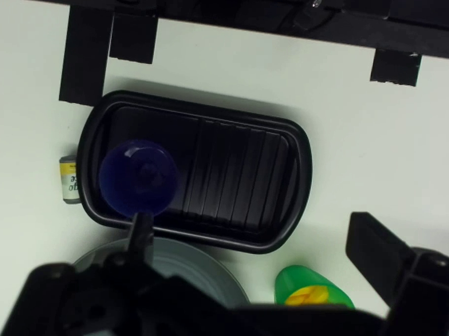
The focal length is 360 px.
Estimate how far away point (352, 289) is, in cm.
43.6
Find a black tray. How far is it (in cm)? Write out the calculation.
Position in the image: (239, 151)
Edge pixels: (181, 239), (205, 105)
Apparent span = sqrt((205 - 181)**2 + (239 - 105)**2) = 136 px
Real span ~ 15.5 cm
Distance from the camera = focal length * real span / apparent span = 360 * 15.5 / 136 = 41.0 cm
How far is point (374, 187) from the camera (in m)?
0.413
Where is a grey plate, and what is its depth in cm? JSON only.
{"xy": [180, 259], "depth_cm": 43.9}
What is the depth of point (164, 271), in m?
0.445
